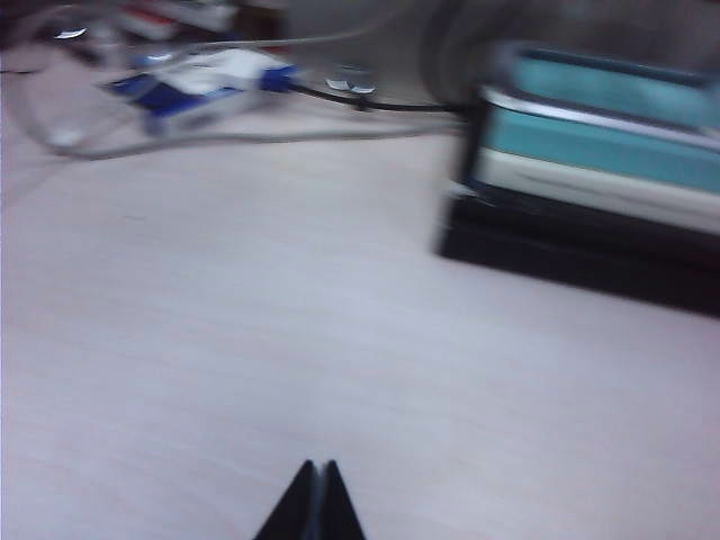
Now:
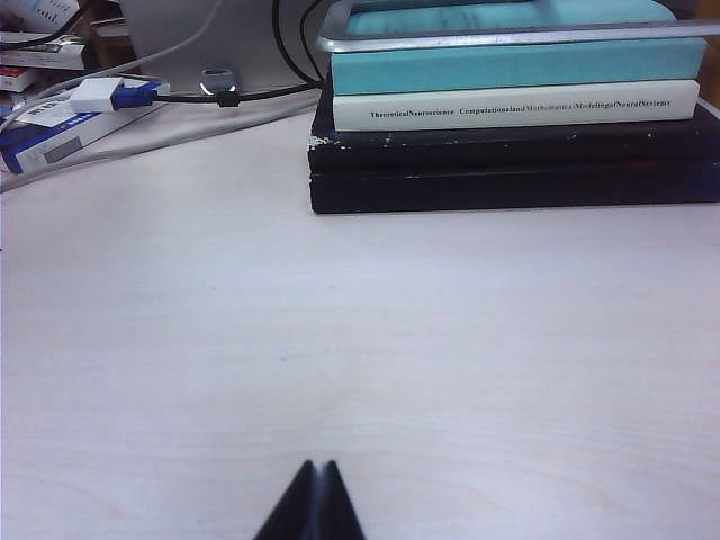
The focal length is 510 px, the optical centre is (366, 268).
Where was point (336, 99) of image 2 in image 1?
[491, 153]
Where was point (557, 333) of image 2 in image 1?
[669, 457]
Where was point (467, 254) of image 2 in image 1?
[586, 343]
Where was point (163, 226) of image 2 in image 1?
[292, 231]
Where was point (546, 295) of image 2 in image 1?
[662, 411]
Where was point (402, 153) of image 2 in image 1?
[542, 223]
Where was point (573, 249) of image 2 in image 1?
[692, 365]
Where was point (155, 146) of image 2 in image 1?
[287, 138]
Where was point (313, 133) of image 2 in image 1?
[457, 179]
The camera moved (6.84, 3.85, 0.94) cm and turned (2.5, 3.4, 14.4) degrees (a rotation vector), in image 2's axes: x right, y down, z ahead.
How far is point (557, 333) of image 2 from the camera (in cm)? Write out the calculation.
Match in image 1: (669, 457)
Lens distortion: small
Corrected for the turn = (669, 457) rotated by (-2.5, -3.4, -14.4) degrees = (672, 399)
Disparity in x = 672 − 557 = 115 px
Pixels from centre = 672 − 366 = 306 px
Depth = (focal length × move right − pixels from centre × move ahead) ÷ disparity = (510 × 6.84 − 306 × 0.94) ÷ 115 = (3488.4 − 287.64) ÷ 115 = 3200.76 ÷ 115 = 27.8 cm
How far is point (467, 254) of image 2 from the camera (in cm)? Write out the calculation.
Match in image 1: (586, 343)
Lens distortion: small
Corrected for the turn = (586, 343) rotated by (-2.5, -3.4, -14.4) degrees = (566, 311)
Disparity in x = 566 − 467 = 99 px
Pixels from centre = 566 − 366 = 200 px
Depth = (focal length × move right − pixels from centre × move ahead) ÷ disparity = (510 × 6.84 − 200 × 0.94) ÷ 99 = (3488.4 − 188) ÷ 99 = 3300.4 ÷ 99 = 33.3 cm
